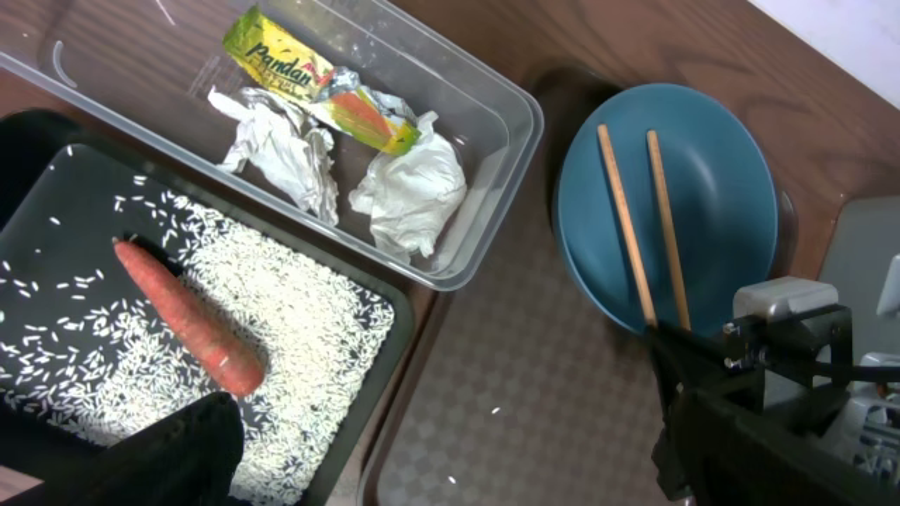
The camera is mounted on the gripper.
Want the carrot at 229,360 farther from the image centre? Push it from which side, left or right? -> Right.
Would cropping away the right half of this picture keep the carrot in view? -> Yes.
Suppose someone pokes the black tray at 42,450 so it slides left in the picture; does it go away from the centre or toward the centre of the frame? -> Away from the centre.
